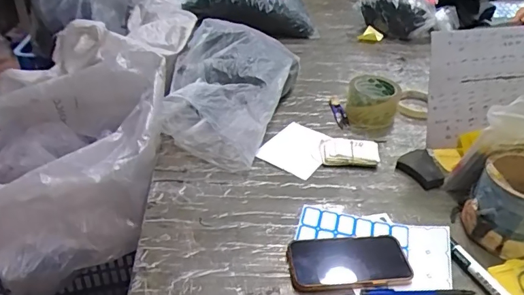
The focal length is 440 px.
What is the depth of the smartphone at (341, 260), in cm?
55.8
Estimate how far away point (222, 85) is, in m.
0.742
